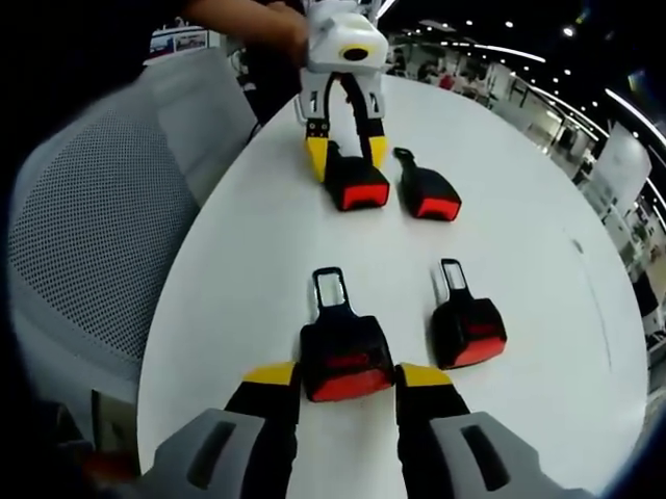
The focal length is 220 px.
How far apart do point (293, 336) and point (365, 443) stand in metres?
0.09

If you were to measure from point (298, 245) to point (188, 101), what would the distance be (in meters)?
0.31

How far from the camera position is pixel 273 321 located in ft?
0.47

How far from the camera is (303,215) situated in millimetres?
206

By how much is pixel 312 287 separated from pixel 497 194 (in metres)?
0.33

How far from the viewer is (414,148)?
32.8 cm

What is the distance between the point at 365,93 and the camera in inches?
7.76

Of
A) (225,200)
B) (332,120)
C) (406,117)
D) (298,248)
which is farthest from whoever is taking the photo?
(406,117)

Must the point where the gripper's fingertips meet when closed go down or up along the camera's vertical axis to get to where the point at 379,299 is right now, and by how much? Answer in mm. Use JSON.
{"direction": "up", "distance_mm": 29}

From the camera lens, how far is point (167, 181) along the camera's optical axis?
224mm

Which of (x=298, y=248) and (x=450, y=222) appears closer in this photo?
(x=298, y=248)

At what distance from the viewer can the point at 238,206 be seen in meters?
0.21

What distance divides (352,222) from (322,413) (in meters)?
0.16

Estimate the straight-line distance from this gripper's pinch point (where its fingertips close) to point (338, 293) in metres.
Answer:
0.05

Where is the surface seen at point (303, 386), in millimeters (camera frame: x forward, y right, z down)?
(120, -23, 81)

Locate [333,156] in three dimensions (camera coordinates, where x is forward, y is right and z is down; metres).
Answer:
(0.234, -0.008, -0.115)

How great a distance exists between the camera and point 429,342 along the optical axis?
0.473ft

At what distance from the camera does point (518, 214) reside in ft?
0.85

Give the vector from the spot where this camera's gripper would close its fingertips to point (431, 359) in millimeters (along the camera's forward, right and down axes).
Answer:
(11, 61, 11)

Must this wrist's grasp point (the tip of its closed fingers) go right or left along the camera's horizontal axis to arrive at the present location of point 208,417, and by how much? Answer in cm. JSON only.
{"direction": "left", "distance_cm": 4.6}

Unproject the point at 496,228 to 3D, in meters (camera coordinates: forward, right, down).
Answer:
(0.230, 0.200, -0.037)

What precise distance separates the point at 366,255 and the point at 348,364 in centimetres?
9.9

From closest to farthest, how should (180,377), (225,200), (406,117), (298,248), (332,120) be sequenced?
(180,377)
(298,248)
(225,200)
(332,120)
(406,117)

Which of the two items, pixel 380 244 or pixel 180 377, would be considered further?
pixel 380 244

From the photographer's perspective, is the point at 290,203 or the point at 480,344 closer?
the point at 480,344

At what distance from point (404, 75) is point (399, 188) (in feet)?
18.16

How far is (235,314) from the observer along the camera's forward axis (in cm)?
14.4
